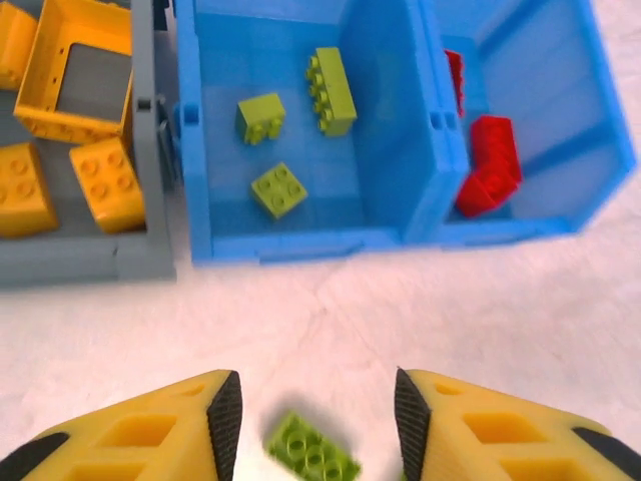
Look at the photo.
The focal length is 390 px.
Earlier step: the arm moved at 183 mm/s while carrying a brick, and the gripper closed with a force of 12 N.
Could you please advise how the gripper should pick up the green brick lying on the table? Grip it gently by its sides.
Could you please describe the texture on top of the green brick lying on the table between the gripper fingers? Its top is covered with raised round studs.
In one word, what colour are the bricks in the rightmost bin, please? Red
What's farther from the viewpoint: point <33, 275> or point <341, 70>? point <341, 70>
Guess how far the blue bin located at <301, 245> is from the lens. (in mm) 257
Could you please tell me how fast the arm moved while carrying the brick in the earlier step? The arm moved at 183 mm/s while carrying the brick.
